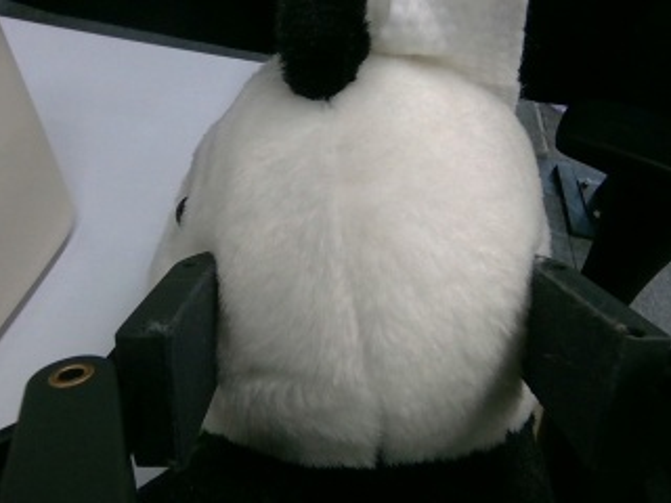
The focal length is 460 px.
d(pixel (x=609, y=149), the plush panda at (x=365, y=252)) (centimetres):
37.4
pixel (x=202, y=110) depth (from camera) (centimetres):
37.7
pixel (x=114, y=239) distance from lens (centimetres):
29.0
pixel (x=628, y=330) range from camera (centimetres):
6.8
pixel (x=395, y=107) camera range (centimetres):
8.9
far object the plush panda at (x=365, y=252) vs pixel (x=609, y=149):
pixel (x=609, y=149)
